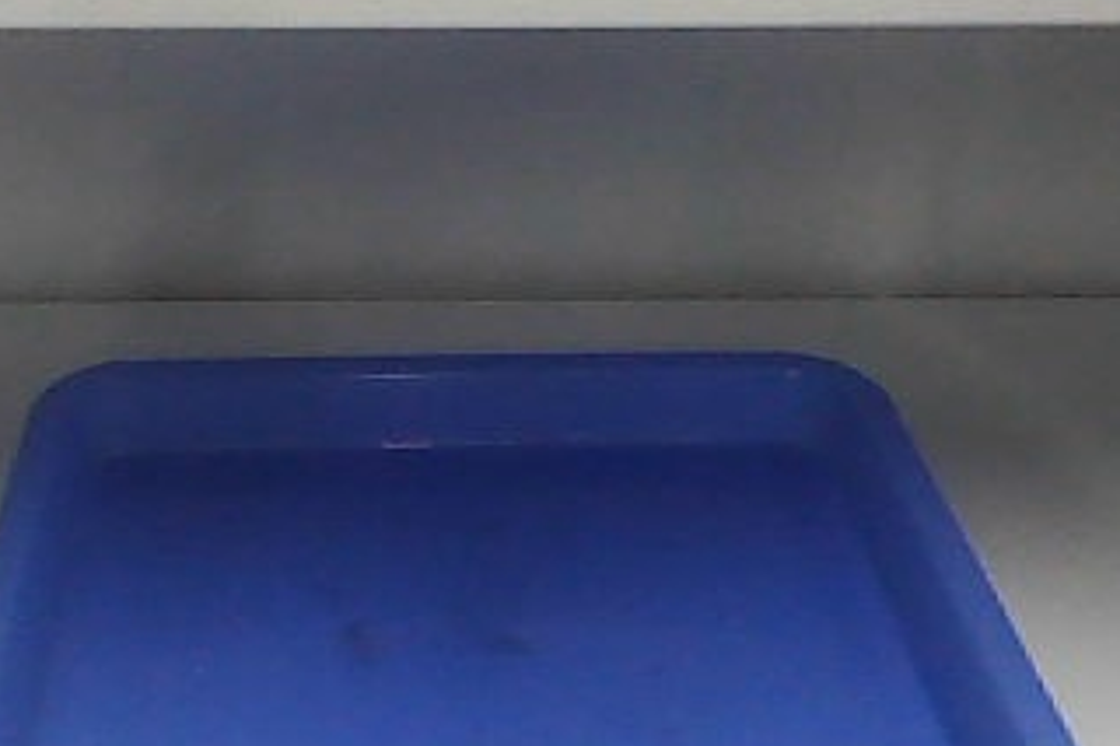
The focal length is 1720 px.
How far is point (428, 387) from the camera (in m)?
0.685
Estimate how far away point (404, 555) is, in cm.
62.7
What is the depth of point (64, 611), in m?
0.562
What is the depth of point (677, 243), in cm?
80.8
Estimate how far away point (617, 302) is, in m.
0.805
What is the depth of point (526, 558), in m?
0.621
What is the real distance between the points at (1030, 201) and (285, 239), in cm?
34.8
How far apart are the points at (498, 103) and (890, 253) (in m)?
0.200
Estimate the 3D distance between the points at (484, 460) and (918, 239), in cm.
26.0
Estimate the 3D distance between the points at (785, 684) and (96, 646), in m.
0.229
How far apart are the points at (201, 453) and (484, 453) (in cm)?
11.2
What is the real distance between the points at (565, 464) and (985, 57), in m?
0.276
